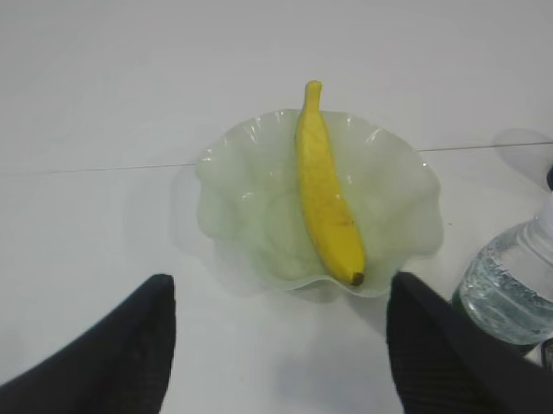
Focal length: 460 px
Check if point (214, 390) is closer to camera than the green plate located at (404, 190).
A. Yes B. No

A.

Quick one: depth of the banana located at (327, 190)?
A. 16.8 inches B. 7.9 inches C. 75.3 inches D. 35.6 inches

A.

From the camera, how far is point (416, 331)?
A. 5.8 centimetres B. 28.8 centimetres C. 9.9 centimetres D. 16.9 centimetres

C.

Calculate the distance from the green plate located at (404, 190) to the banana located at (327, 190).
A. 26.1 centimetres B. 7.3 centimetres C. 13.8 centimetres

B.

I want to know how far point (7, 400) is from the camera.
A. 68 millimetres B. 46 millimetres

A.

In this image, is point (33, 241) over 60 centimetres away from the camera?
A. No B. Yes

A.

